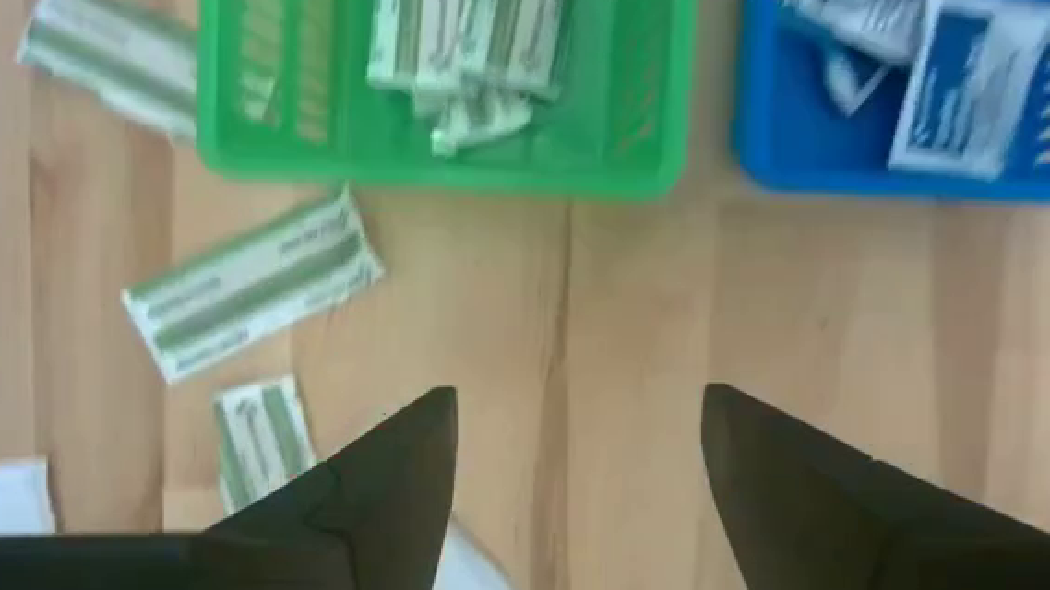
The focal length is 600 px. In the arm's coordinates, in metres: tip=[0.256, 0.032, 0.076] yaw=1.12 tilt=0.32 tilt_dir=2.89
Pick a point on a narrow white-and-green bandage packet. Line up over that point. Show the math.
Narrow white-and-green bandage packet: at (301, 264)
Where the gripper would land: (582, 352)
Offset right in the picture ≈ -0.093 m
Offset up in the picture ≈ 0.028 m
Picture right, in the arm's axes = (cos(yaw), sin(yaw)) = (cos(1.12), sin(1.12)) = (0.436, 0.900)
Picture up, in the arm's axes = (-sin(yaw), cos(yaw)) = (-0.900, 0.436)
Move = offset right × picture right + offset up × picture up = -0.093 × (0.436, 0.900) + 0.028 × (-0.900, 0.436) = (-0.066, -0.071) m
New position = tip + move = (0.256, 0.032) + (-0.066, -0.071) = (0.190, -0.039) m
Length of the move = √((-0.066)² + (-0.071)²) = 0.097 m
Already lined up (within 0.02 m)? 0.097 ≥ 0.02, so no
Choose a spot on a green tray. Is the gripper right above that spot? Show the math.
Green tray: at (298, 122)
Where the gripper would land: (582, 352)
Offset right in the picture ≈ -0.082 m
Offset up in the picture ≈ 0.069 m
Picture right, in the arm's axes = (cos(yaw), sin(yaw)) = (cos(1.12), sin(1.12)) = (0.436, 0.900)
Picture up, in the arm's axes = (-sin(yaw), cos(yaw)) = (-0.900, 0.436)
Move = offset right × picture right + offset up × picture up = -0.082 × (0.436, 0.900) + 0.069 × (-0.900, 0.436) = (-0.098, -0.044) m
New position = tip + move = (0.256, 0.032) + (-0.098, -0.044) = (0.158, -0.012) m
Length of the move = √((-0.098)² + (-0.044)²) = 0.107 m
Lined up (within 0.02 m)? 0.107 ≥ 0.02, so no
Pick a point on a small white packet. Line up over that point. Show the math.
Small white packet: at (986, 30)
Where the gripper would land: (582, 352)
Offset right in the picture ≈ 0.114 m
Offset up in the picture ≈ 0.094 m
Picture right, in the arm's axes = (cos(yaw), sin(yaw)) = (cos(1.12), sin(1.12)) = (0.436, 0.900)
Picture up, in the arm's axes = (-sin(yaw), cos(yaw)) = (-0.900, 0.436)
Move = offset right × picture right + offset up × picture up = 0.114 × (0.436, 0.900) + 0.094 × (-0.900, 0.436) = (-0.035, 0.144) m
New position = tip + move = (0.256, 0.032) + (-0.035, 0.144) = (0.221, 0.176) m
Length of the move = √((-0.035)² + 0.144²) = 0.148 m
Already lined up (within 0.02 m)? 0.148 ≥ 0.02, so no
